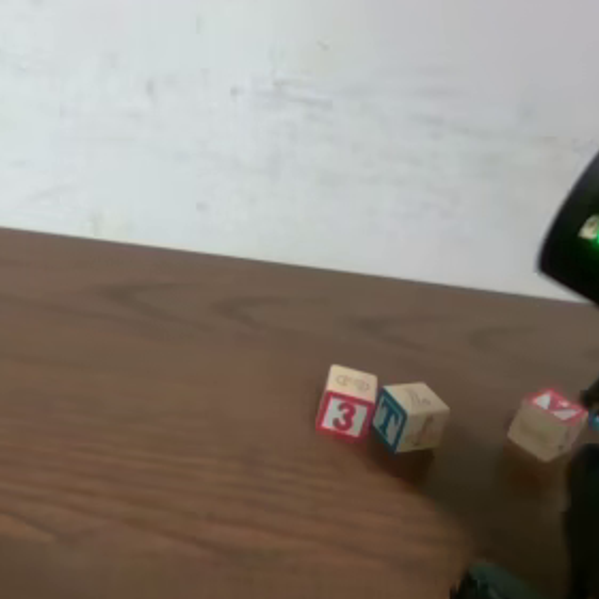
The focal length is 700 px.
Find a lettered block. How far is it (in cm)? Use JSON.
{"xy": [544, 431], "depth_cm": 41.7}
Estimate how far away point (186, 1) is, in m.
0.51
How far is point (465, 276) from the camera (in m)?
0.63
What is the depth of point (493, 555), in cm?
34.6
